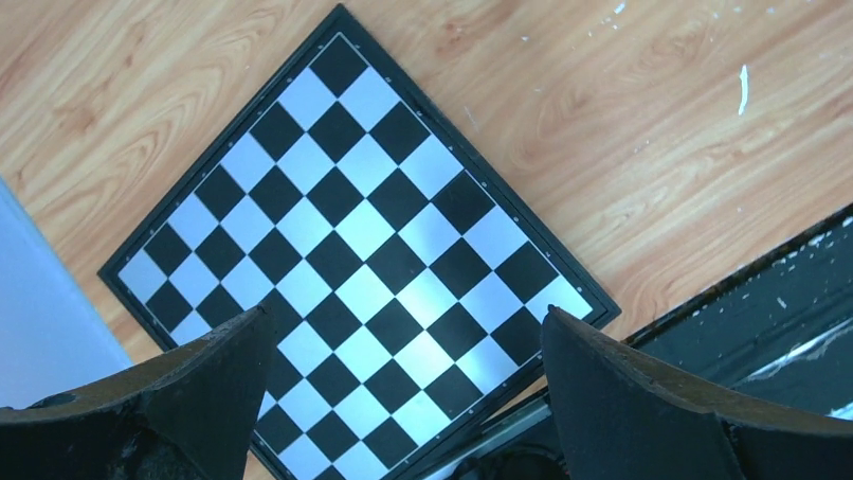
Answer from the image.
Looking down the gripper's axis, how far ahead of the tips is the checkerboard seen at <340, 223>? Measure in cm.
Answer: 17.1 centimetres
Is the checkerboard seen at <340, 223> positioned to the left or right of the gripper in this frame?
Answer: Left
